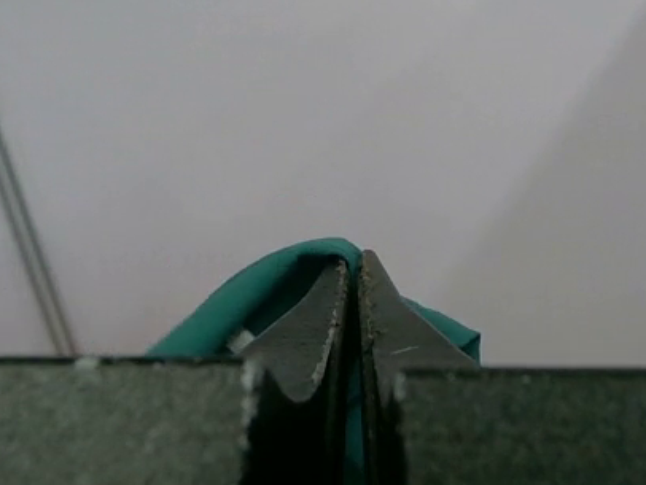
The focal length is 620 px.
Q: From the viewpoint of this shot, is the point at column 180, row 196 under 200 centimeters away?
A: yes
Q: how far the point at column 379, row 50 from the point at column 277, row 78
Report lengths in cm.
A: 12 centimeters
Q: What distance is there between the point at column 50, row 143 and the point at column 156, row 228? Report lengths in cm.
A: 19 centimeters
Q: Answer this for the image: the point at column 277, row 78 closer to the camera than the point at column 89, row 31?
A: yes
Q: Distance from camera: which is greater, the point at column 50, row 143 or the point at column 379, row 50?
A: the point at column 50, row 143
